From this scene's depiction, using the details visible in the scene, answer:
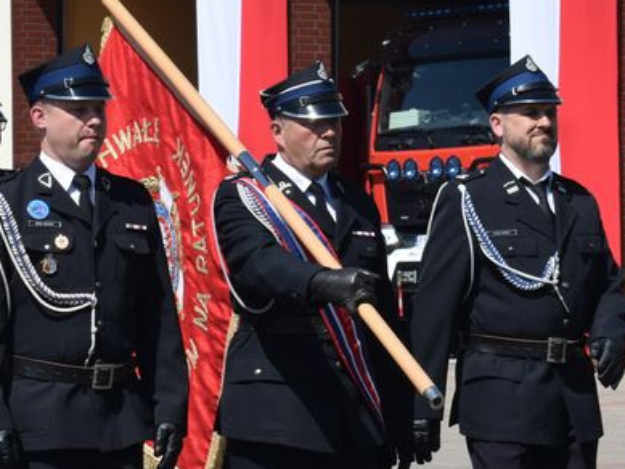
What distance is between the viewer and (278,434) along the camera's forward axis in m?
7.19

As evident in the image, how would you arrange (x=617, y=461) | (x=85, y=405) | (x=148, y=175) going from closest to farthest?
(x=85, y=405)
(x=148, y=175)
(x=617, y=461)

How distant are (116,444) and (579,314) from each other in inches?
61.5

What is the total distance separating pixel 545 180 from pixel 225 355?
112 centimetres

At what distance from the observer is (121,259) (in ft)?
23.2

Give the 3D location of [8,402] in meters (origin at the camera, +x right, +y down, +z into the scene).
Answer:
(-0.84, 0.47, 6.98)

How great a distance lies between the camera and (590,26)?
70.4ft

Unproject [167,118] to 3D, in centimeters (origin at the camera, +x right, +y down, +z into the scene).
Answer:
(-47, -38, 827)

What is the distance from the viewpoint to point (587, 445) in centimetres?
756

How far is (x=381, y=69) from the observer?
22289 millimetres

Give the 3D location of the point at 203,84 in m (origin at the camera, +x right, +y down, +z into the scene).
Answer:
(-1.07, -1.48, 24.85)

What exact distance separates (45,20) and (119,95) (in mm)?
18451

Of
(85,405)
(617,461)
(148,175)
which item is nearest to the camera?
(85,405)

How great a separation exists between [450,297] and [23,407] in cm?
143

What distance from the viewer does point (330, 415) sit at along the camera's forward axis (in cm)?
722

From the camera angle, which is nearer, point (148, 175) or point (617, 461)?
point (148, 175)

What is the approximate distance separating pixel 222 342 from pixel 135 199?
97 cm

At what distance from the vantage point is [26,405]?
692cm

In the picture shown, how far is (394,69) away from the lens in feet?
72.5

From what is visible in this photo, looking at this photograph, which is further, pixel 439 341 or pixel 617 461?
pixel 617 461

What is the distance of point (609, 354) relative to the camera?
7389mm

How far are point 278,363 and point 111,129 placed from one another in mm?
1554

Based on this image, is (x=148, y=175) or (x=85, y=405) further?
(x=148, y=175)
